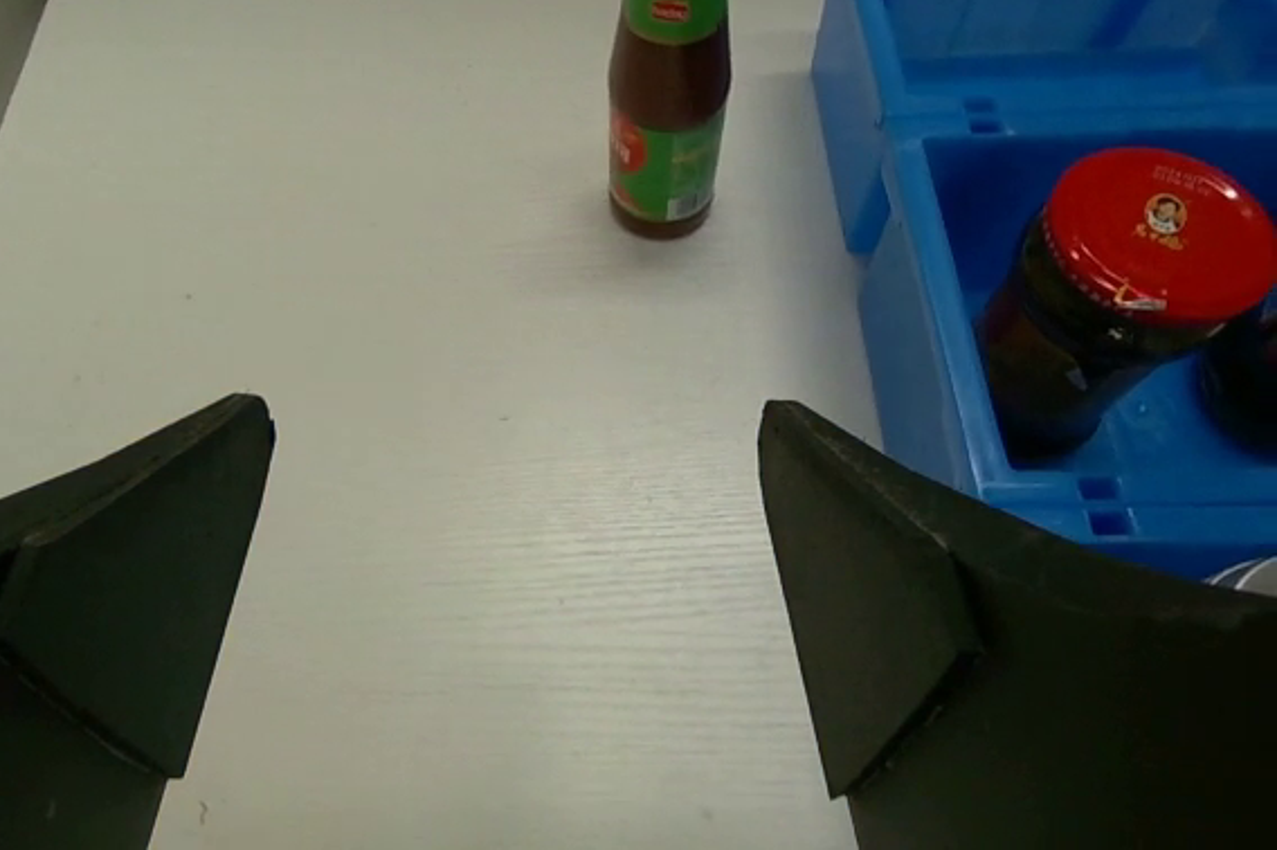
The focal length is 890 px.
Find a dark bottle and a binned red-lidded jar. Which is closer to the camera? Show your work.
Dark bottle: at (671, 73), depth: about 35.2 cm
Binned red-lidded jar: at (1149, 248), depth: about 26.6 cm
Depths: 26.6 < 35.2
Closer: binned red-lidded jar
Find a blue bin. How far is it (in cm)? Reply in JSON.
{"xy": [1030, 16], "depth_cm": 46.4}
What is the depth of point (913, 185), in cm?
31.8
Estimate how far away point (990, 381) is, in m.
0.339
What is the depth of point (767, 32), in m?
0.514
